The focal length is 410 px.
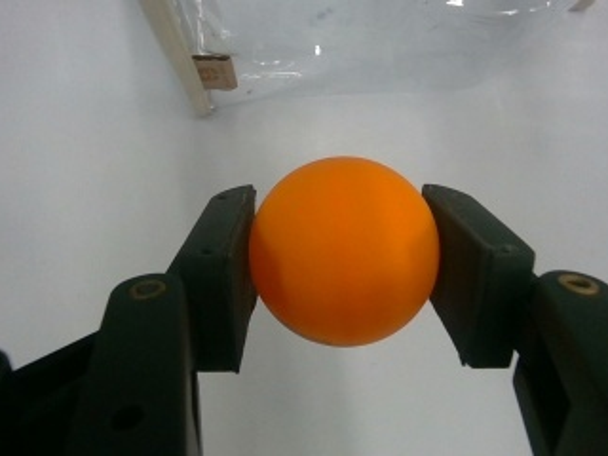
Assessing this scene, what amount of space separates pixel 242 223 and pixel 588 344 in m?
0.066

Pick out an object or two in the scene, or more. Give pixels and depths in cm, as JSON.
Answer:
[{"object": "orange ball", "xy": [342, 249], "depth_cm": 8.4}]

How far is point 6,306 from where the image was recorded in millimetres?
251

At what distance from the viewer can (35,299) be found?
25.0cm

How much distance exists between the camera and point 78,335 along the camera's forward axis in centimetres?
24.8

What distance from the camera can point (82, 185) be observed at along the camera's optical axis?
25.0cm

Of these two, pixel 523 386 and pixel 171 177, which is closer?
pixel 523 386

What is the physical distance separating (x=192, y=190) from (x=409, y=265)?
0.186m

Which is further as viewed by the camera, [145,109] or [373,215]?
[145,109]

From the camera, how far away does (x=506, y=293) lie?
0.076 m

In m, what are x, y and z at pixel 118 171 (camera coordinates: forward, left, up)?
(0.250, 0.112, 0.034)

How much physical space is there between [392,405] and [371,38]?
21.5 cm

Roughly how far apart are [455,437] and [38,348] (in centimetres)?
25.1

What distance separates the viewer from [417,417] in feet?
0.774

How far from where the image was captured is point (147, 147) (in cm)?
24.9

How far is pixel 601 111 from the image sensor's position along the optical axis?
0.768ft

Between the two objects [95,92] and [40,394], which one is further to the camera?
[95,92]

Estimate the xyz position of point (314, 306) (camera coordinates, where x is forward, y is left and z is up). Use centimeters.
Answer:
(8.6, -0.2, -1.6)
